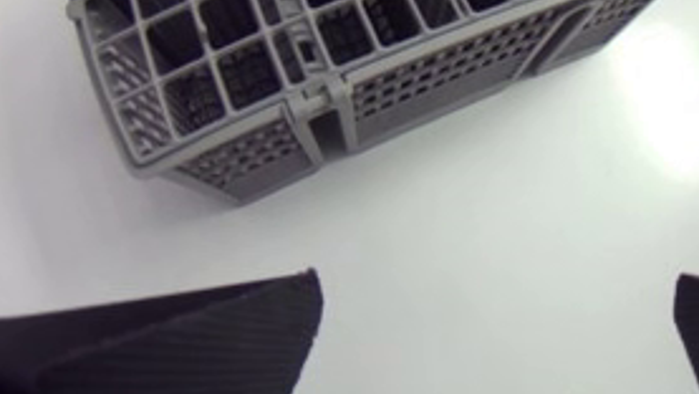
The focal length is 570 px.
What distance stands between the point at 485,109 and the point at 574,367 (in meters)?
0.137

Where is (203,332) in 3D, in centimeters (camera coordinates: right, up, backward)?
(-2.1, -1.9, -7.8)

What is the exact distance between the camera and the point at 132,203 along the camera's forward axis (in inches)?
10.97

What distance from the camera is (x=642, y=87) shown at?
0.273m

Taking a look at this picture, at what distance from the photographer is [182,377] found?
0.073 m

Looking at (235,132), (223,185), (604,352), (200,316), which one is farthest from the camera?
(604,352)

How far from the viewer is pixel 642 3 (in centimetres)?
21.2

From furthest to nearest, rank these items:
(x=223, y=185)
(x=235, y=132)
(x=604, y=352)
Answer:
(x=604, y=352), (x=223, y=185), (x=235, y=132)

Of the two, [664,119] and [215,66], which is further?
[664,119]

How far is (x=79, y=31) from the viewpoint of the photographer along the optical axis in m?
0.161

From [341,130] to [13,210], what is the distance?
0.200 m

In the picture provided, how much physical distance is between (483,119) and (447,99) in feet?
0.125

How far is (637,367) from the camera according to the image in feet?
0.841

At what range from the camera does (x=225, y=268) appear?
0.894 feet

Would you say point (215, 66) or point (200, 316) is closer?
point (200, 316)

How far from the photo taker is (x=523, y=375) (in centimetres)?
25.9

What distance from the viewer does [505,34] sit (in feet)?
0.600

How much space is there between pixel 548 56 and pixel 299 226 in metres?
0.141

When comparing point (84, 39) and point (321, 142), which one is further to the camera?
point (321, 142)

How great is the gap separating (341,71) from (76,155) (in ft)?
0.638

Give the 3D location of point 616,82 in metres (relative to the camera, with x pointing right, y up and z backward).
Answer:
(0.140, 0.061, -0.274)

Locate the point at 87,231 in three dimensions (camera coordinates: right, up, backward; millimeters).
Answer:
(-139, -20, -278)
